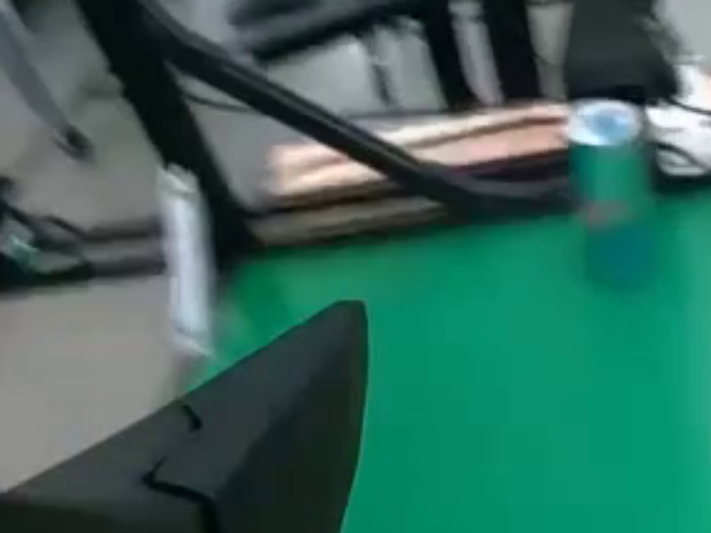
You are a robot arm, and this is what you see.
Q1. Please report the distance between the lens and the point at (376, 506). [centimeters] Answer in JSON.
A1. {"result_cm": 52.9}

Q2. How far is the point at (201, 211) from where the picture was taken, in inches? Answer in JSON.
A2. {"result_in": 28.4}

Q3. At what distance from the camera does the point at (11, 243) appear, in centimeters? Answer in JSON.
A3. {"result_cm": 83.6}

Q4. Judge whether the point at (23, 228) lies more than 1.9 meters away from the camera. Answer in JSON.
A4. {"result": false}

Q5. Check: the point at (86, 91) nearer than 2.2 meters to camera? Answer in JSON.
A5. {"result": false}

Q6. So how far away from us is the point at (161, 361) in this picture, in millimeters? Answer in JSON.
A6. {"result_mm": 704}

